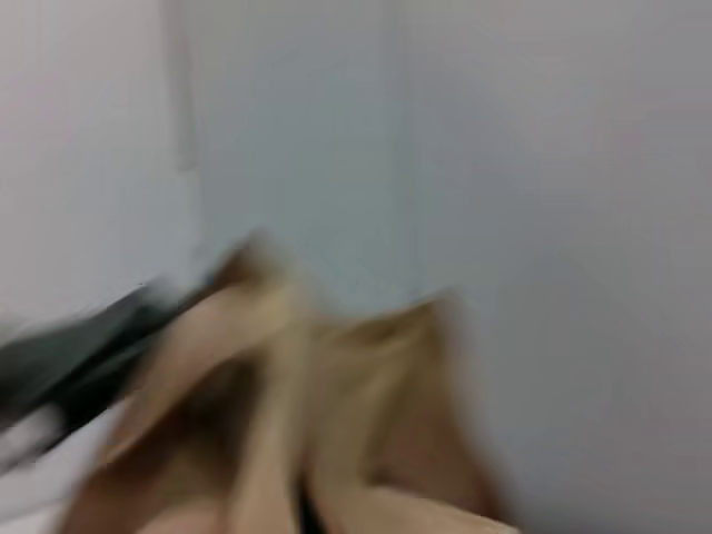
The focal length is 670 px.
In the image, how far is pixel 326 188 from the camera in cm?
77.0

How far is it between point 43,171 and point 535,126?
60.4 centimetres

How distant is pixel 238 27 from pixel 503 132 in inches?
16.37

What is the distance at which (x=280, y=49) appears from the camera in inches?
31.71

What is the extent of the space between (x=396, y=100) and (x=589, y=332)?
30.0 centimetres

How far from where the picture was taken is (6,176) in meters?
0.819

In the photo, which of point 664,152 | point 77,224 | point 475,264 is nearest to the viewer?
point 664,152

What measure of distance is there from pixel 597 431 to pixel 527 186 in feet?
0.717

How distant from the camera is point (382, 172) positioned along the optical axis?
2.336 ft

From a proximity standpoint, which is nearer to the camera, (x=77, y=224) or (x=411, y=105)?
(x=411, y=105)

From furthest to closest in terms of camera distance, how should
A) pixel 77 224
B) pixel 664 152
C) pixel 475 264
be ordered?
pixel 77 224 > pixel 475 264 > pixel 664 152

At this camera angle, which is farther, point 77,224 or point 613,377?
point 77,224

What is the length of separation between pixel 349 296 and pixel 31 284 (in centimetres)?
39.7

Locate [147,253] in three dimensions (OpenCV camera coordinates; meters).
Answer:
(-0.294, -0.021, 0.921)

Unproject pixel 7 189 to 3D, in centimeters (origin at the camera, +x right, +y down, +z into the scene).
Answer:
(-42.9, -9.5, 81.9)

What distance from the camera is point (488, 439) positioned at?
650mm

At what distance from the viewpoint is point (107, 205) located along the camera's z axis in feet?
2.923

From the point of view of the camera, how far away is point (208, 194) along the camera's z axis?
92.6cm

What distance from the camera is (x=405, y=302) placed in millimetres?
707

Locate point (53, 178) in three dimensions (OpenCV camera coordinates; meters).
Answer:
(-0.388, -0.113, 0.853)

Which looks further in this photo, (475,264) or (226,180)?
(226,180)

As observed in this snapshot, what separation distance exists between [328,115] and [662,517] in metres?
0.513

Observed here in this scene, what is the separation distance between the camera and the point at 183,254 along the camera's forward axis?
951 mm
